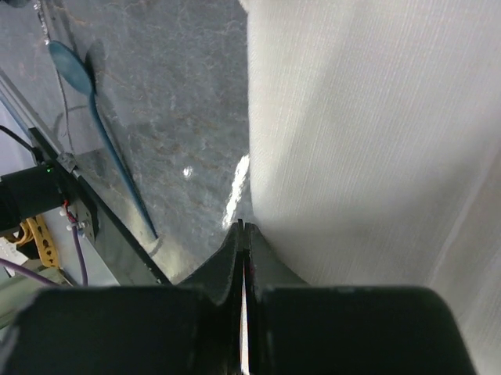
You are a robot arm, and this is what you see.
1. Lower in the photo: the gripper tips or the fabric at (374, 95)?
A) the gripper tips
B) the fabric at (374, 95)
A
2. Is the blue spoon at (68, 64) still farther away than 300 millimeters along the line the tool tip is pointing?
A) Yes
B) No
B
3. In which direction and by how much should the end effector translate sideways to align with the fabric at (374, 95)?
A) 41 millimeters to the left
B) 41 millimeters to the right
B
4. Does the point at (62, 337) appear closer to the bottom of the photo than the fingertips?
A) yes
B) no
A
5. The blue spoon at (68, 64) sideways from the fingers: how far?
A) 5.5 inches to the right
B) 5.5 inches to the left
B
